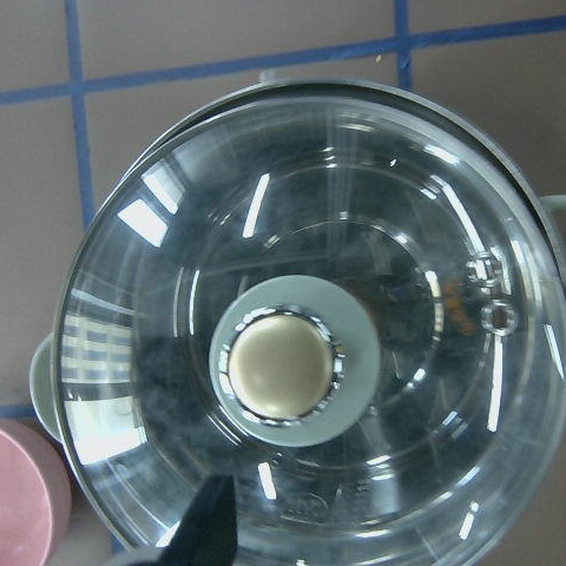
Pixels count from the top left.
1. Where is the lid left-right relative to the gripper fingers, and how far?
(A) left by 2.7 centimetres
(B) right by 2.7 centimetres
A
2. What's the remaining forward stroke to the lid?
(A) 8.5 centimetres
(B) 2.1 centimetres
(C) 4.2 centimetres
(D) 1.0 centimetres
C
3. Camera frame question: should the TCP go up or down to point at the lid?
(A) up
(B) down
A
